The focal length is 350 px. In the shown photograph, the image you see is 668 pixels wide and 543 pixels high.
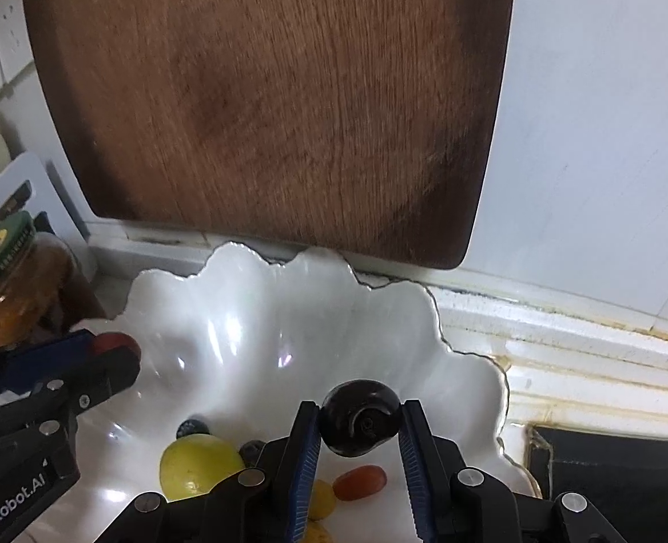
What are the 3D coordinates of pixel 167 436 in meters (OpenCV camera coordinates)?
(-0.113, 0.105, 0.198)

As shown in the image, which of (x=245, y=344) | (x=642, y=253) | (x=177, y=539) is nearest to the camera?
(x=177, y=539)

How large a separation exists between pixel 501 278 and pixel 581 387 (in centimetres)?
10.8

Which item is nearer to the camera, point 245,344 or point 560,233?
point 560,233

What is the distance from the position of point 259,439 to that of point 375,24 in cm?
21.8

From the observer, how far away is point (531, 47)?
10.5 centimetres

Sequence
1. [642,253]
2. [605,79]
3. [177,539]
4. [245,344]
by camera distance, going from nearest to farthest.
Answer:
[177,539] → [605,79] → [642,253] → [245,344]

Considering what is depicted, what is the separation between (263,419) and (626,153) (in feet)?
0.825

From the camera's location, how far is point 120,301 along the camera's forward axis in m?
0.301

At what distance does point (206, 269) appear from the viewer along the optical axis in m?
0.224

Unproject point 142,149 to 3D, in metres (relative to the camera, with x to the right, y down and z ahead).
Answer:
(-0.109, -0.072, 0.171)

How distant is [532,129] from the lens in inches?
5.16

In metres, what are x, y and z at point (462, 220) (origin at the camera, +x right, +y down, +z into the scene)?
(0.053, -0.022, 0.138)

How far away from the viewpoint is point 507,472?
0.397 ft

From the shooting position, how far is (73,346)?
0.131m

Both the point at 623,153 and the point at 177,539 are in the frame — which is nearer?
the point at 177,539

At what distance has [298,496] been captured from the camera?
0.071 m

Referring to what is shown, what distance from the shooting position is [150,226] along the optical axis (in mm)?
278

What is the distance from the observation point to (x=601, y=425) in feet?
0.574

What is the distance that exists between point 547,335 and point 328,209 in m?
0.161

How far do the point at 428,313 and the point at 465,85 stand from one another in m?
0.118

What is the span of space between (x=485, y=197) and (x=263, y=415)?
7.18 inches

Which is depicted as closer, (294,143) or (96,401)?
(96,401)
